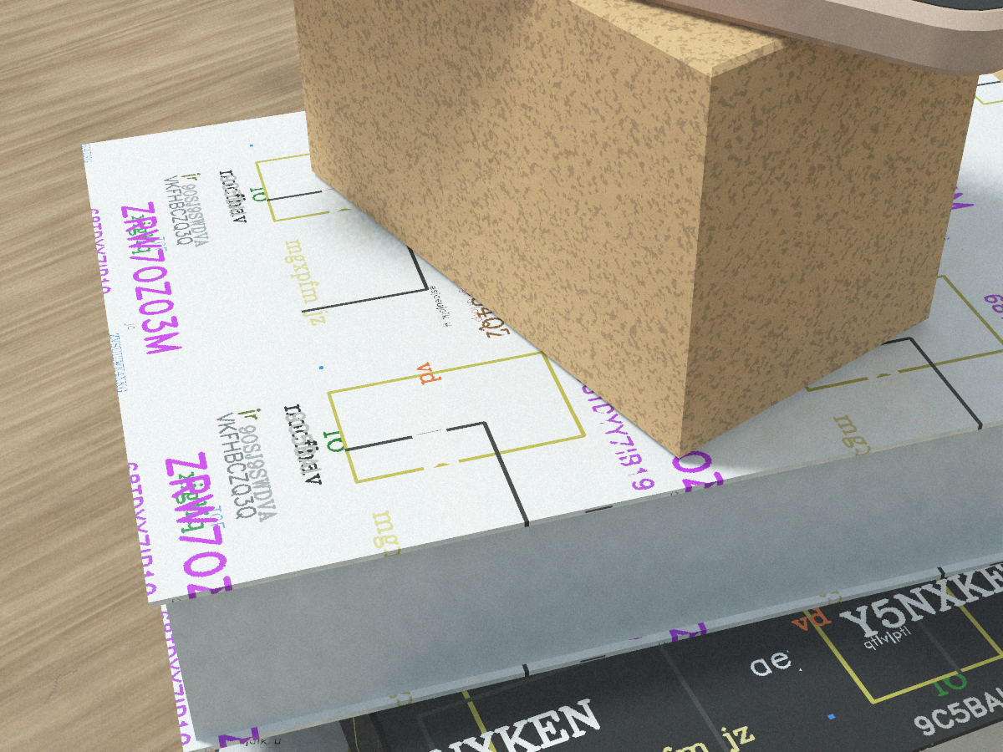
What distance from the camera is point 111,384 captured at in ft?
1.14

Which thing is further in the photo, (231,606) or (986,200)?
(986,200)

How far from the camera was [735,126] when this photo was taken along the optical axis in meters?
0.19

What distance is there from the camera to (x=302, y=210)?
0.888 feet

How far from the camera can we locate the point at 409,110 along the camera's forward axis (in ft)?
0.79

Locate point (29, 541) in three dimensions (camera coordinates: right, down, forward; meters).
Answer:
(-0.096, 0.034, 0.309)

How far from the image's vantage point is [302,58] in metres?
0.26

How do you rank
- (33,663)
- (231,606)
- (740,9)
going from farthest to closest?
(33,663), (231,606), (740,9)

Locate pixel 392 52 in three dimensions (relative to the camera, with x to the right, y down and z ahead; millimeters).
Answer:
(-17, -51, 238)

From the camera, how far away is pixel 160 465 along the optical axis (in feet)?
0.72

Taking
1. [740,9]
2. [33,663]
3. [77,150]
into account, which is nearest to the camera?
[740,9]

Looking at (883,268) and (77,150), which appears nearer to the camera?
(883,268)

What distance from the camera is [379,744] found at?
0.736 ft

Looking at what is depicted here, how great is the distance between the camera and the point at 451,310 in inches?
9.73

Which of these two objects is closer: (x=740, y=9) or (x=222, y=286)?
(x=740, y=9)

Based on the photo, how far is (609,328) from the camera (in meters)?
0.22

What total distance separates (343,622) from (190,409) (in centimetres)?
4.1

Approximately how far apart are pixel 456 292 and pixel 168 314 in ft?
0.15

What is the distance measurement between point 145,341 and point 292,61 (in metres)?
0.24

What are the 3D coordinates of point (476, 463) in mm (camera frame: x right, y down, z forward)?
(-4, 13, 219)

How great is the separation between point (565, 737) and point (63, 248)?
22.5cm

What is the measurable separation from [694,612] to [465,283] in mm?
64

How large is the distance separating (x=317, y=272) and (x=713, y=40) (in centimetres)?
9.4
